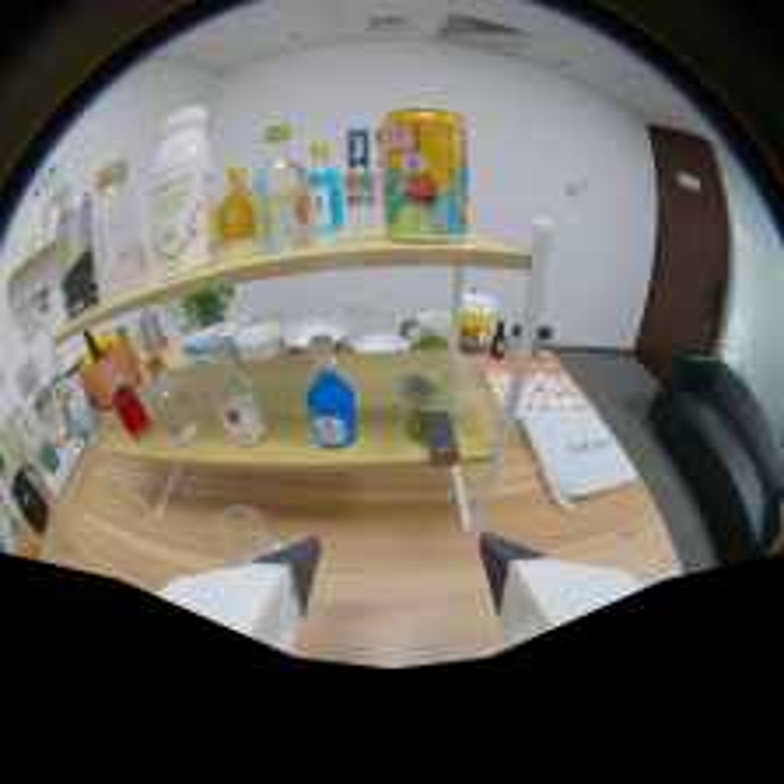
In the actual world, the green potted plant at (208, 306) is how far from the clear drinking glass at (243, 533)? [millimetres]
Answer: ~1337 millimeters.
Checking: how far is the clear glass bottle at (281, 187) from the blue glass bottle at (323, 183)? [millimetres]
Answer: ~98 millimeters.
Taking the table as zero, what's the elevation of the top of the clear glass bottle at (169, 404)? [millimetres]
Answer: ~242 millimeters.
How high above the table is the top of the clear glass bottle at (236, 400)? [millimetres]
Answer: ~228 millimeters.
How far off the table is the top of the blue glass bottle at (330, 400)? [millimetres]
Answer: ~254 millimeters.
